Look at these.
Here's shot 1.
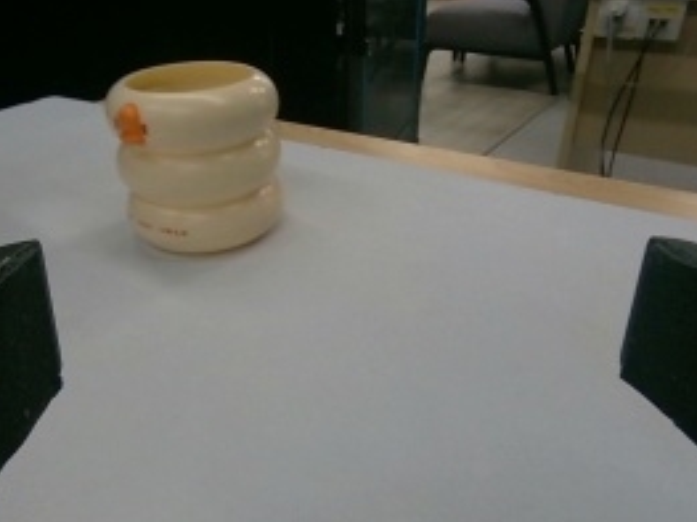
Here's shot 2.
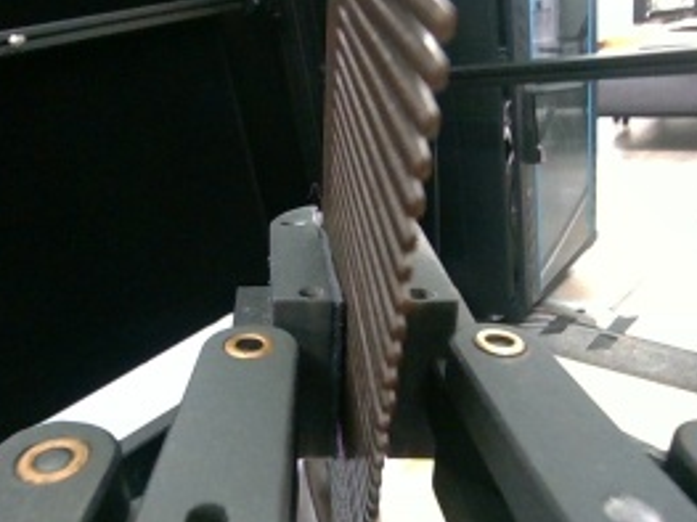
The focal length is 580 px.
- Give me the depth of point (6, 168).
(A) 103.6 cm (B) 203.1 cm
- (A)
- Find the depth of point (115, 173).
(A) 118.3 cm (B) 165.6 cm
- (A)
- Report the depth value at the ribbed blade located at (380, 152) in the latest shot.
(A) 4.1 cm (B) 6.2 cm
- (B)
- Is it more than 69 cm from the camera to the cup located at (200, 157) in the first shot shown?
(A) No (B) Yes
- (A)
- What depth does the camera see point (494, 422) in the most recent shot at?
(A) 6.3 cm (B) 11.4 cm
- (A)
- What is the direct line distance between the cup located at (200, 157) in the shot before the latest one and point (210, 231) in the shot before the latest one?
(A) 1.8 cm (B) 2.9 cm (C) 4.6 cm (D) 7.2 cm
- (C)
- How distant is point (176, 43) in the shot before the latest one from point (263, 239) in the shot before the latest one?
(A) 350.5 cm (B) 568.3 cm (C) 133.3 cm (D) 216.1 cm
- (C)
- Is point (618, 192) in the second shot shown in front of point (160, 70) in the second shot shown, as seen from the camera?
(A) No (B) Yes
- (A)
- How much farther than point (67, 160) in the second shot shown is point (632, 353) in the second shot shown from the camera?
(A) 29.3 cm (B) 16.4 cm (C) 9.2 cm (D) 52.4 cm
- (D)
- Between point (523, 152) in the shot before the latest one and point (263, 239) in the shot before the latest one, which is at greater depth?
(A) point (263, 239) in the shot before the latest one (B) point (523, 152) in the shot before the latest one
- (B)
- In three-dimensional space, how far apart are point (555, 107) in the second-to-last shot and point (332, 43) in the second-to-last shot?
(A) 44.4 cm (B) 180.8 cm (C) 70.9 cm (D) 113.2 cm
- (B)
